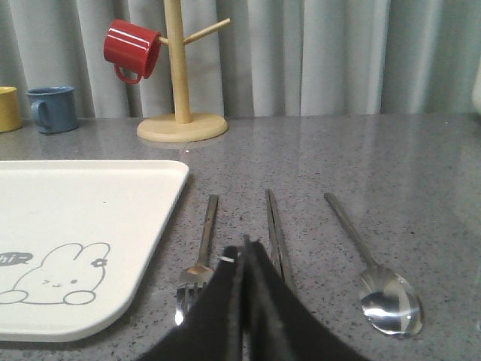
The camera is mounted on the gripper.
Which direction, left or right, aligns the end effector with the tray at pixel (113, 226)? Left.
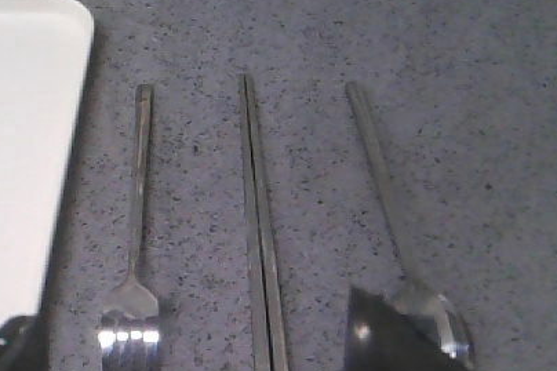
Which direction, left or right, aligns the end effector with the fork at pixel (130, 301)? Left.
